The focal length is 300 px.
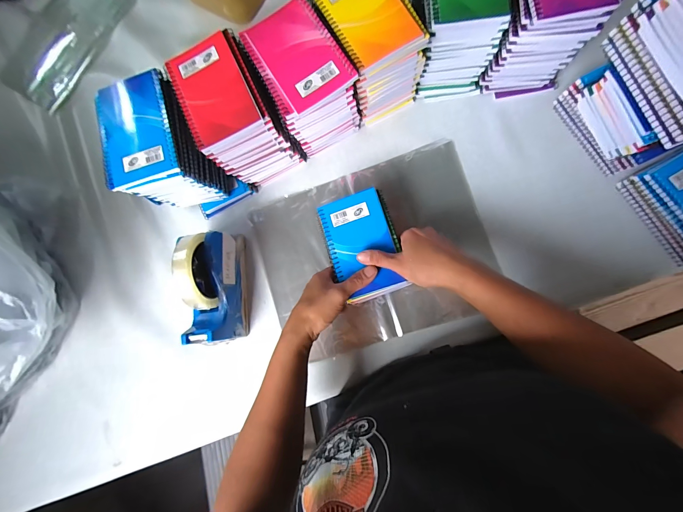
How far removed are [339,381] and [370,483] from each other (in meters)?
0.25

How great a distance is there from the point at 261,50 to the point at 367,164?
205mm

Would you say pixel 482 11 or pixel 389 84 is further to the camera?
pixel 389 84

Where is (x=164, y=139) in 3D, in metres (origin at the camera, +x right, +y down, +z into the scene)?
(-0.207, -0.136, 0.356)

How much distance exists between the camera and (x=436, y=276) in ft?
1.10

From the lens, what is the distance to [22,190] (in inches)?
19.46

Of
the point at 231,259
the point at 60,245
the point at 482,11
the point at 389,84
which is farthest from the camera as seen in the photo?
the point at 60,245

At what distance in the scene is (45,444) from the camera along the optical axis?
51.9cm

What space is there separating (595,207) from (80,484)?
89.6 cm

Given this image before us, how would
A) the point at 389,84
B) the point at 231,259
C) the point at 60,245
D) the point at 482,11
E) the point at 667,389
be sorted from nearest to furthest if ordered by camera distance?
the point at 667,389, the point at 482,11, the point at 389,84, the point at 231,259, the point at 60,245

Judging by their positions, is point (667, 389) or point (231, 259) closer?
point (667, 389)

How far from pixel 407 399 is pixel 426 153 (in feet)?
1.15

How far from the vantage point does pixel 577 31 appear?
349 mm

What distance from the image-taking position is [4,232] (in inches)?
16.38

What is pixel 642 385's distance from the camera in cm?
24.6

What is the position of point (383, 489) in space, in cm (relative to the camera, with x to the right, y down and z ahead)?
(2.6, 14.5, 18.9)

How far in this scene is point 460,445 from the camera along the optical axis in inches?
7.60

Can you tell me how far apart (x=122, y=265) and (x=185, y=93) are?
314 mm

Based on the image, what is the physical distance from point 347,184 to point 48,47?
640 millimetres

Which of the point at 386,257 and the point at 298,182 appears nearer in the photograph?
the point at 386,257

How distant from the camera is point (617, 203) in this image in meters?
0.41

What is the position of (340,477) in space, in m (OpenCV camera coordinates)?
(-0.001, 0.153, 0.210)

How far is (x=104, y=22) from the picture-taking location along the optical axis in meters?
0.58
